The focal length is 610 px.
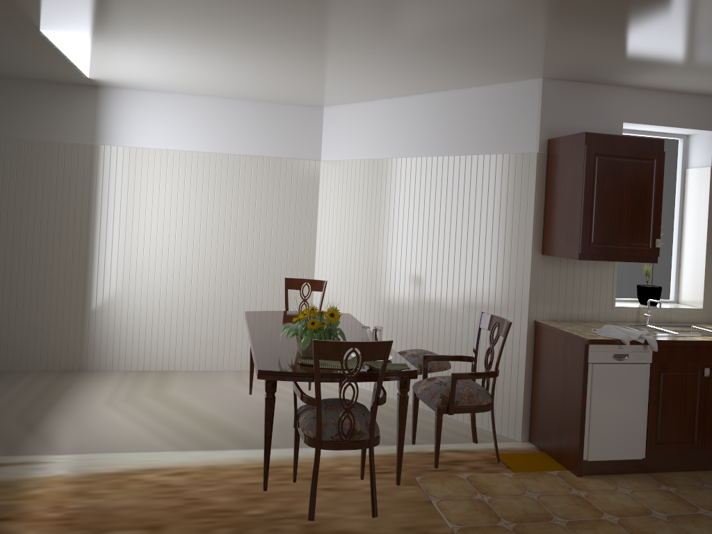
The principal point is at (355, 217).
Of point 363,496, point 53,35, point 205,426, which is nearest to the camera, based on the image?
point 363,496

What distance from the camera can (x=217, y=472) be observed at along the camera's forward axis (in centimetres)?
340

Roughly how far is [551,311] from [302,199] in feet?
8.18

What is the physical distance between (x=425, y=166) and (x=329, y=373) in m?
2.46

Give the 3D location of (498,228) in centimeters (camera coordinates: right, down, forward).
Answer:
(100, 7, 432)

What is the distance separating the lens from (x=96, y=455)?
354cm

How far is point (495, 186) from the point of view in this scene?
435 centimetres

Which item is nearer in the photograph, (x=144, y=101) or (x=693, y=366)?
(x=693, y=366)

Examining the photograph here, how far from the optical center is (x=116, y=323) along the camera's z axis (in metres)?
5.34

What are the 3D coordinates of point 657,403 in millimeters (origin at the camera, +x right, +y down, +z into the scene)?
(1809, 1115, 3690)

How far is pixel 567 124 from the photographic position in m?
4.18

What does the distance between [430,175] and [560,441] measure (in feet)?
6.84

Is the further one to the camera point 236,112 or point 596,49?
point 236,112

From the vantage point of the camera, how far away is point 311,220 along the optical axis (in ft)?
18.7

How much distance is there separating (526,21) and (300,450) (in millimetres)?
2771

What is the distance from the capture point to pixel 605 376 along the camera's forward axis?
3594 millimetres

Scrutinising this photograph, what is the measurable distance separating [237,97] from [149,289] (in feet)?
6.11

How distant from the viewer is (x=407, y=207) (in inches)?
194

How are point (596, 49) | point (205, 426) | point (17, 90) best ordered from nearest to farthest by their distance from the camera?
point (596, 49) < point (205, 426) < point (17, 90)

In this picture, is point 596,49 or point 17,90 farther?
point 17,90

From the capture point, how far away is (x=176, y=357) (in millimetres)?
5450

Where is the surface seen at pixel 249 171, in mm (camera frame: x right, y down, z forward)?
(-960, -420, 5566)

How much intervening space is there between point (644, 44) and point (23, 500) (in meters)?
3.89
